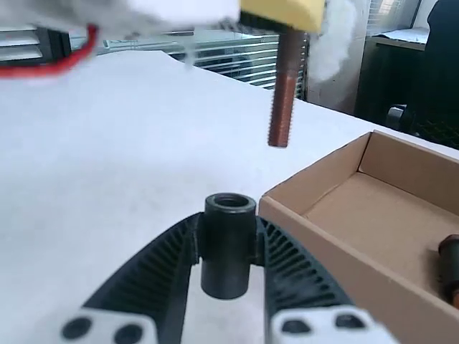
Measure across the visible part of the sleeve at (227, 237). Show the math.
Real span ≈ 4.0 cm
Edges: (227, 193), (227, 299)
Apparent span = 299 − 193 = 106 px
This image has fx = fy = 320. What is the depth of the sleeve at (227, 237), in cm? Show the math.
Distance = focal length × real span ÷ apparent span = 320 × 4.0 ÷ 106 = 12.1 cm
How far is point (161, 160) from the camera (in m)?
0.303
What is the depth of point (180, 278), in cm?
9.8
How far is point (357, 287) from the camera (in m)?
0.150
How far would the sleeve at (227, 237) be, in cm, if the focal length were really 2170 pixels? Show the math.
Distance = focal length × real span ÷ apparent span = 2170 × 4.0 ÷ 106 = 81.9 cm
